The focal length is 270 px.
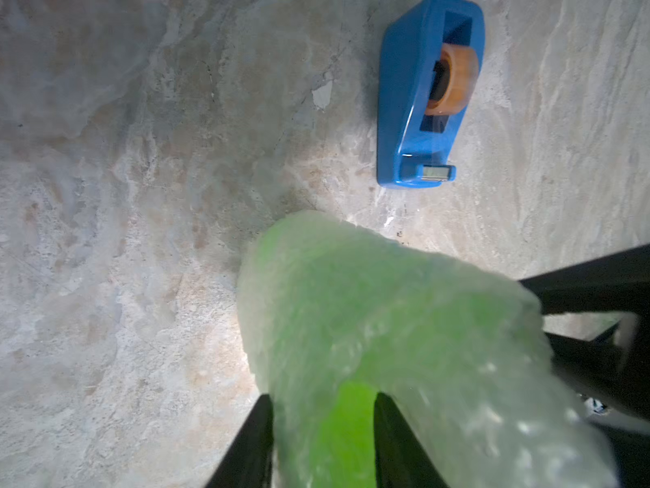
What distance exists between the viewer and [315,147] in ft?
0.708

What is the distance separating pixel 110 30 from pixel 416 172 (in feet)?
0.708

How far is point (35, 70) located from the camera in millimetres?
161

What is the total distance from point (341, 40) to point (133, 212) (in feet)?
0.624

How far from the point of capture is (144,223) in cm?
19.3

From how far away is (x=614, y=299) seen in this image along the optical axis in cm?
9.2

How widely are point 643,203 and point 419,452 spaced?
1.627 feet

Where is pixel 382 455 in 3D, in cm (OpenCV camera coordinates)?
(1.5, 5.3, 7.2)

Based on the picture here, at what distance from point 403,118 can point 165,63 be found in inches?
6.42

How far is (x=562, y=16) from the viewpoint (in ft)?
0.843

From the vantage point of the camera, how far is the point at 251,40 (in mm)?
188

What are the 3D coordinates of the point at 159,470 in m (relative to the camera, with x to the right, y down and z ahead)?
(-0.146, 0.186, 0.238)

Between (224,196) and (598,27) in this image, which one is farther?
(598,27)

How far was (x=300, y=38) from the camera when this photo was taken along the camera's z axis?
0.196m

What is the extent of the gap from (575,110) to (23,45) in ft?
1.495

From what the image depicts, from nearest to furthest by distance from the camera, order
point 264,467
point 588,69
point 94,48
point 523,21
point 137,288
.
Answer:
point 264,467, point 94,48, point 137,288, point 523,21, point 588,69

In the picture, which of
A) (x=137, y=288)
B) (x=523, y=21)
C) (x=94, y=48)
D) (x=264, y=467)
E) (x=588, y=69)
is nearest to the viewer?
(x=264, y=467)

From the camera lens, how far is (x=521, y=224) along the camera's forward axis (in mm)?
298

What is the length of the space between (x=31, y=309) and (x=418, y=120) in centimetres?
29.7

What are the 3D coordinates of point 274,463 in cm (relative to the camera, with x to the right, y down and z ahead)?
(-1.4, 5.7, 7.6)

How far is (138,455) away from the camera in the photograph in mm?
229

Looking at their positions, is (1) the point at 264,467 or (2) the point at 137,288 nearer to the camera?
(1) the point at 264,467
